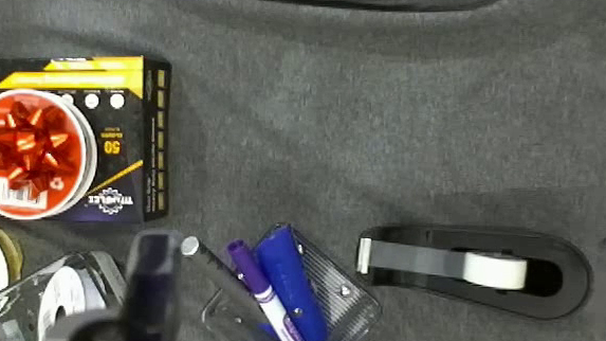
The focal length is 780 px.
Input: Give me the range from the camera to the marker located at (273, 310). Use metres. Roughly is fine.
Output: I'd estimate 0.58 m.
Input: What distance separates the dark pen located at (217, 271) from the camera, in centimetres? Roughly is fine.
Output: About 54 cm.
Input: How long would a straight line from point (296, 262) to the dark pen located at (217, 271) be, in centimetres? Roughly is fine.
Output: approx 7 cm
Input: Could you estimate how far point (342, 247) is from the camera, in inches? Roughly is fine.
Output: Close to 25 in.
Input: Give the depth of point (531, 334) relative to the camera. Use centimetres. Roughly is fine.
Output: Estimated at 62 cm.
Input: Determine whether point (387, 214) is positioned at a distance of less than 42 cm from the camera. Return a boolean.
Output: false
